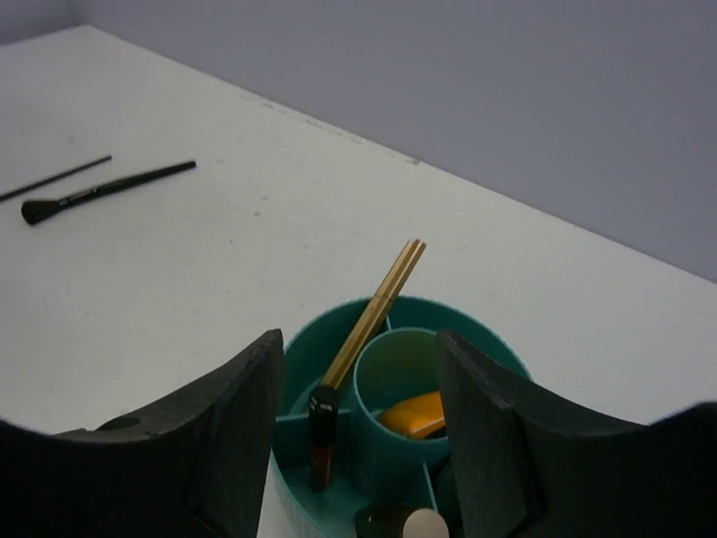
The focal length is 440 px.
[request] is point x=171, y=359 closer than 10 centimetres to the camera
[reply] Nope
